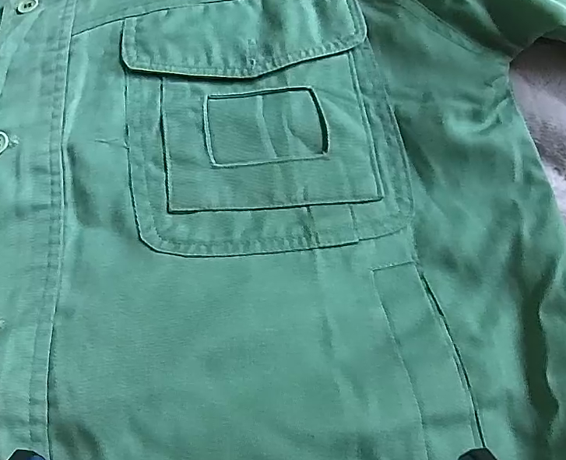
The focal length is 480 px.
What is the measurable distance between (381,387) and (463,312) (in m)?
0.052

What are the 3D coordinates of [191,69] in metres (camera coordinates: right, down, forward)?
(-0.048, -0.090, 0.250)

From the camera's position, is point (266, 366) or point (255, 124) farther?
point (255, 124)

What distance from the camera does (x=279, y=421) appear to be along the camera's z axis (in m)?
0.173

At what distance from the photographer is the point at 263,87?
0.809 ft

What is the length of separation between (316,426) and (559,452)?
10.7cm

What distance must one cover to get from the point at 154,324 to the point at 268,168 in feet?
0.301

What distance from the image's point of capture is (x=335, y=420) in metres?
0.174

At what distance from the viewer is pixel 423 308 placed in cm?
20.0

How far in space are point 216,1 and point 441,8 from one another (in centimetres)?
13.0

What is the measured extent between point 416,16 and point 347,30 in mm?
40

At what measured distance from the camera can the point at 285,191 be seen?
0.227m

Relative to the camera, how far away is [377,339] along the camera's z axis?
192 millimetres

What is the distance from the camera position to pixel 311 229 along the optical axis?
0.218 metres

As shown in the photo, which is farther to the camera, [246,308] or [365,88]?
[365,88]

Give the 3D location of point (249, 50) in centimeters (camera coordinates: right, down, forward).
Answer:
(-1.7, -10.1, 25.4)

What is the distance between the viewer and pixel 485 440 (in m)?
0.173

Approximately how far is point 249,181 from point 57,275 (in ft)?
0.335

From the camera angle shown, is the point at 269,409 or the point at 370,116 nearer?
the point at 269,409

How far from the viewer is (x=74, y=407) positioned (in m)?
0.171

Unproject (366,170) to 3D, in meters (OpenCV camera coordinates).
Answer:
(0.040, -0.029, 0.231)
